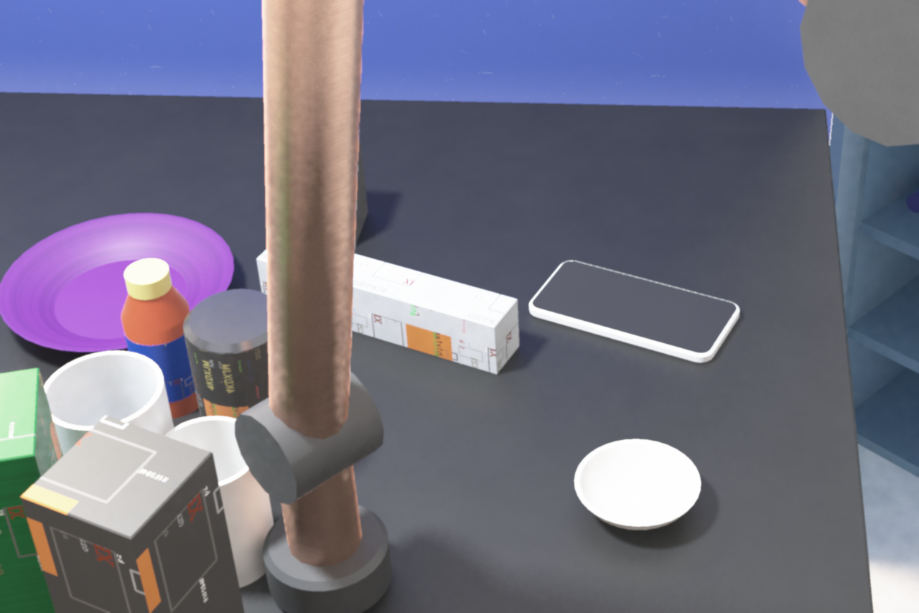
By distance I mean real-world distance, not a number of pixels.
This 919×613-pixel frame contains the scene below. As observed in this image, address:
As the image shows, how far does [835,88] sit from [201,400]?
2.031 feet

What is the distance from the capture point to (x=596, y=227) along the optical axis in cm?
129.1

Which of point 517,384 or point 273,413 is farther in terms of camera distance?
point 517,384

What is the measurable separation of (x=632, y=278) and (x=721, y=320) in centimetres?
8.3

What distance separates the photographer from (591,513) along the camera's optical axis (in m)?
1.03

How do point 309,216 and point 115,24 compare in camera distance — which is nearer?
point 309,216

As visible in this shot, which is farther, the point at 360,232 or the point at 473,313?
the point at 360,232

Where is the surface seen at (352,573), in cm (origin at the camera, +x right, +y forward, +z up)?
(-6.4, 95.1, -16.0)

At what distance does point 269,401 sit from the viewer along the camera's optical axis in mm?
895

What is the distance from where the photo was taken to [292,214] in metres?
0.77

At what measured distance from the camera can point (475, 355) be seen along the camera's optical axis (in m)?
1.15

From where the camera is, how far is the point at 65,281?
1261 mm

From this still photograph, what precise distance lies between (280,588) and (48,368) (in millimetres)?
322

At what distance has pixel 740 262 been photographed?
1241mm

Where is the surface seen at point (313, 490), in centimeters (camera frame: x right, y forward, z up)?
(-8.5, 91.9, -10.7)

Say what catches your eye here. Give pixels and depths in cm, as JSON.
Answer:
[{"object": "bowl", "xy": [637, 484], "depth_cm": 104.3}, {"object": "phone", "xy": [635, 311], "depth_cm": 118.5}]

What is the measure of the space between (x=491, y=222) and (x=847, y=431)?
363mm

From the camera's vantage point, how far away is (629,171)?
135.5 cm
